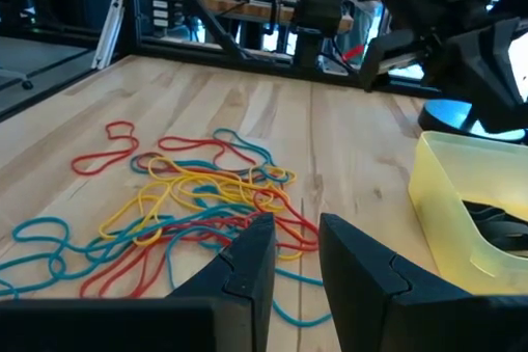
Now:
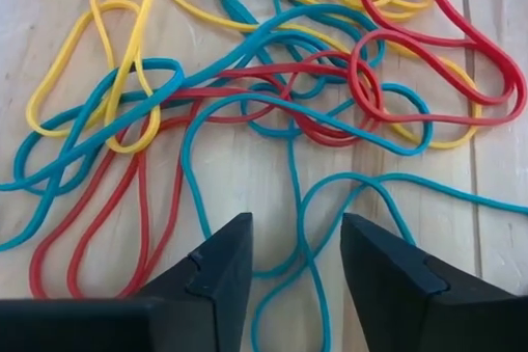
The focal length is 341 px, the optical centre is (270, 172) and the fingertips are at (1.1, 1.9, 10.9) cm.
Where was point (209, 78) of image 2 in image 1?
[185, 221]
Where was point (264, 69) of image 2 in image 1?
[208, 221]
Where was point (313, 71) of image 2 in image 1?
[229, 223]
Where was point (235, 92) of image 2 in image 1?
[197, 226]
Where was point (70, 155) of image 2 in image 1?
[116, 241]
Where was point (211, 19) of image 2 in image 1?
[189, 205]
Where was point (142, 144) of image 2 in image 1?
[149, 242]
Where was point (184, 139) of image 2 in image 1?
[169, 243]
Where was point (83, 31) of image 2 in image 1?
[131, 204]
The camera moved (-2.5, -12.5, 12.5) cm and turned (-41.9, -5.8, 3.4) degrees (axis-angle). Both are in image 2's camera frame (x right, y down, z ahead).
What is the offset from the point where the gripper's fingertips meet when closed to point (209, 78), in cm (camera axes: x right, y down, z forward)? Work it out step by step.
Same point in image 1: (185, 221)
Lens distortion: small
Corrected for the turn = (185, 221) rotated by (41.9, 5.8, -3.4) degrees = (205, -48)
Parallax in y = -48 - 78 = -126 px
Pixels from centre = -48 - 172 = -220 px
Depth = (focal length × move down - pixels from centre × move ahead) / parallax = (341 × (-12.5) - (-220) × 12.5) / (-126) = (-4262.5 - (-2750)) / (-126) = -1512.5 / (-126) = 12.0 cm
Right of the camera = (x - centre x) × depth / focal length = (209 - 270) × 12.0 / 341 = -2.1 cm
Down from the camera = (y - centre y) × depth / focal length = (78 - 172) × 12.0 / 341 = -3.3 cm
From the fingertips = (right, down, depth) - fingertips = (-2.1, -3.3, 12.0) - (1.1, 1.9, 10.9) = (-3.2, -5.2, 1.1) cm
Between the fingers? no
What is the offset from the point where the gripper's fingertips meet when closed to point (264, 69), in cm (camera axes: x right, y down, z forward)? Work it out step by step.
Same point in image 1: (208, 221)
Lens distortion: small
Corrected for the turn = (208, 221) rotated by (41.9, 5.8, -3.4) degrees = (232, -51)
Parallax in y = -51 - 69 = -120 px
Pixels from centre = -51 - 172 = -223 px
Depth = (focal length × move down - pixels from centre × move ahead) / parallax = (341 × (-12.5) - (-223) × 12.5) / (-120) = (-4262.5 - (-2787.5)) / (-120) = -1475 / (-120) = 12.3 cm
Right of the camera = (x - centre x) × depth / focal length = (264 - 270) × 12.3 / 341 = -0.2 cm
Down from the camera = (y - centre y) × depth / focal length = (69 - 172) × 12.3 / 341 = -3.7 cm
From the fingertips = (right, down, depth) - fingertips = (-0.2, -3.7, 12.3) - (1.1, 1.9, 10.9) = (-1.3, -5.6, 1.4) cm
Between the fingers? no
